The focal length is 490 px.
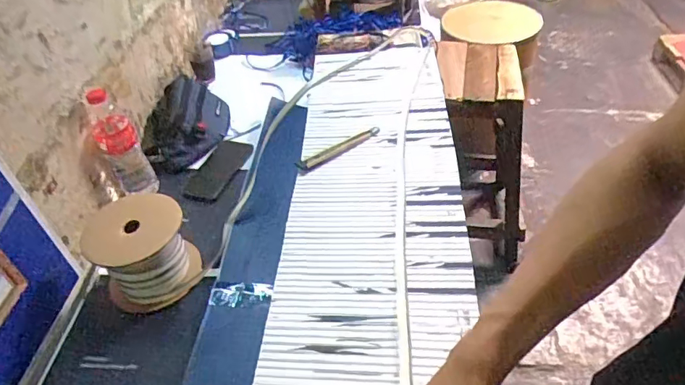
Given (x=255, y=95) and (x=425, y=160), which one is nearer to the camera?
(x=425, y=160)

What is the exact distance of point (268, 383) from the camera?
1.607ft

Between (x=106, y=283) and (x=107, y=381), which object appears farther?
(x=106, y=283)

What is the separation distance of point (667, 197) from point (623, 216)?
0.123 ft

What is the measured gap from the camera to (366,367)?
1.616 feet

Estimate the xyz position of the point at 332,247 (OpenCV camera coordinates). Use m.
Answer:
(-0.012, 0.069, 0.613)

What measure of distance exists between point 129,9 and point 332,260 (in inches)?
29.27

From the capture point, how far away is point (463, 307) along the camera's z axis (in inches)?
20.91

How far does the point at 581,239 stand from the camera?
37.7cm

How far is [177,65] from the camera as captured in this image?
4.066 ft

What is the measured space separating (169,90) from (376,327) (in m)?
0.858

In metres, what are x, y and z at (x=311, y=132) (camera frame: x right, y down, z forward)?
(-0.049, -0.097, 0.786)

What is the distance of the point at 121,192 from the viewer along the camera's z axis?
0.950 metres

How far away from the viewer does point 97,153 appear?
88.4 centimetres

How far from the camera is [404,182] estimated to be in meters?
0.685

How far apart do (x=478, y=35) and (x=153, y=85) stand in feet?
4.400

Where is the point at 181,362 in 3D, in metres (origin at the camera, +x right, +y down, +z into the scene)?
(-0.234, 0.247, 0.712)

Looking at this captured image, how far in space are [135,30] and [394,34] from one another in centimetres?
54.9

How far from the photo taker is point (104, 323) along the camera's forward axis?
29.52 inches

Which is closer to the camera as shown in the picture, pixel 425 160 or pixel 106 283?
pixel 425 160

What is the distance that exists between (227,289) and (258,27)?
0.948 metres

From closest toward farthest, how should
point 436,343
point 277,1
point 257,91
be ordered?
point 436,343 → point 257,91 → point 277,1

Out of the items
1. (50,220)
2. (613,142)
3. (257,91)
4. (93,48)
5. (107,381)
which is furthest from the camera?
(613,142)
